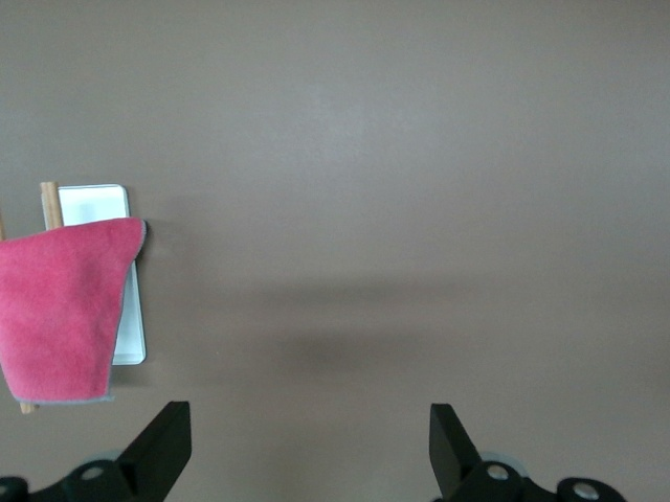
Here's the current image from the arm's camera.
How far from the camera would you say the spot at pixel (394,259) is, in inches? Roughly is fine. 21 in, roughly.
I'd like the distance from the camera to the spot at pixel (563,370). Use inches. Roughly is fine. It's about 22 in away.
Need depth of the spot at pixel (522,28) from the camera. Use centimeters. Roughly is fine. It's about 47 cm away.
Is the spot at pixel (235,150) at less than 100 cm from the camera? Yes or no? yes
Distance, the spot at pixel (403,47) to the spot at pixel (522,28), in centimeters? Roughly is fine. Somewhere around 14 cm.
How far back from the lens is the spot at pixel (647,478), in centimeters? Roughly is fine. 57 cm from the camera.
